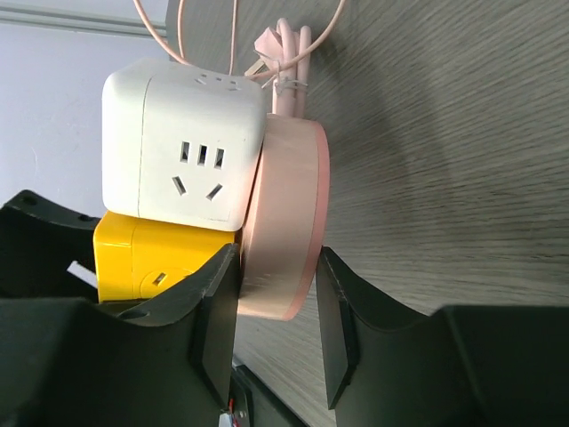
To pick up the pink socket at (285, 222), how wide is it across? 2.9 cm
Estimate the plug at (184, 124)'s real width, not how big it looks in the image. 5.4 cm
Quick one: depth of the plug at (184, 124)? 11.8 cm
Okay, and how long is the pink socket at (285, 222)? 8.5 cm
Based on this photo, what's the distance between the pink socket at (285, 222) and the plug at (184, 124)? 4.9 cm
